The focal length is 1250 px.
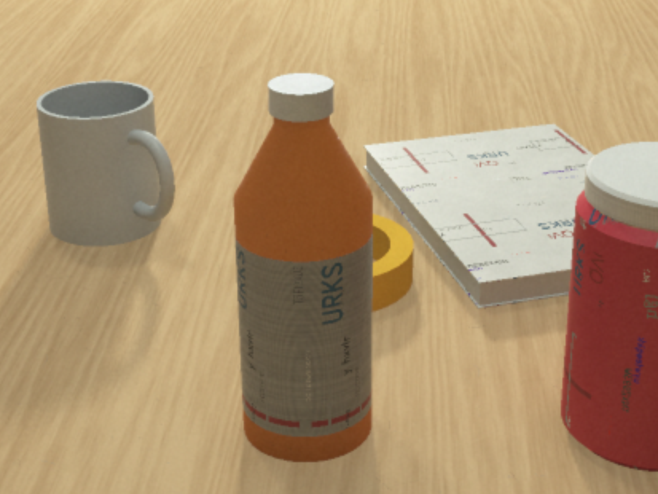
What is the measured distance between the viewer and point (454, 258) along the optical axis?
0.789 m

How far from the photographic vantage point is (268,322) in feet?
1.935

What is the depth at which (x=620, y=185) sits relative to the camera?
56.4 cm

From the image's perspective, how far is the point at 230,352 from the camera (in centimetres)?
71.3

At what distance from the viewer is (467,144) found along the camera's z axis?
95.0 centimetres

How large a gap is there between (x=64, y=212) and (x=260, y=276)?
11.56 inches

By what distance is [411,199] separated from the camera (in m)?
0.857

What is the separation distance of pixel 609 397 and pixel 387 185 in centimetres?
34.5

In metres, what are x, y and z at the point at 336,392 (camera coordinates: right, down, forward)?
(0.004, 0.070, 0.606)

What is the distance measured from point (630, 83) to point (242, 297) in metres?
0.642

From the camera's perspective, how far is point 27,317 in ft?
2.469

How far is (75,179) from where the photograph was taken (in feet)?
2.686

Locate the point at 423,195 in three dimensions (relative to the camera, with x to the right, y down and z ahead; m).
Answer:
(0.065, -0.036, 0.864)
